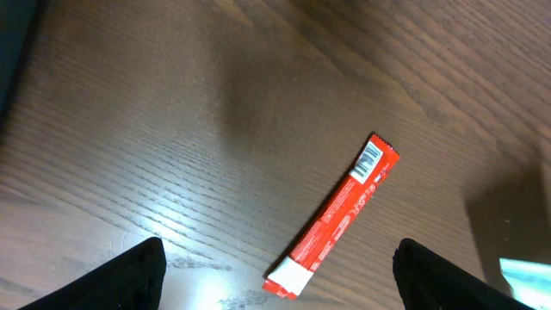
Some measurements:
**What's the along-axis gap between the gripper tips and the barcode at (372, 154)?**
13.6 centimetres

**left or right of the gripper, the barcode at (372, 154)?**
right

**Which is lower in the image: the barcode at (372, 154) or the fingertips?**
the fingertips

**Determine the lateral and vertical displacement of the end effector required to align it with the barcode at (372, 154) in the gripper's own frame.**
right 7.8 centimetres / down 2.8 centimetres

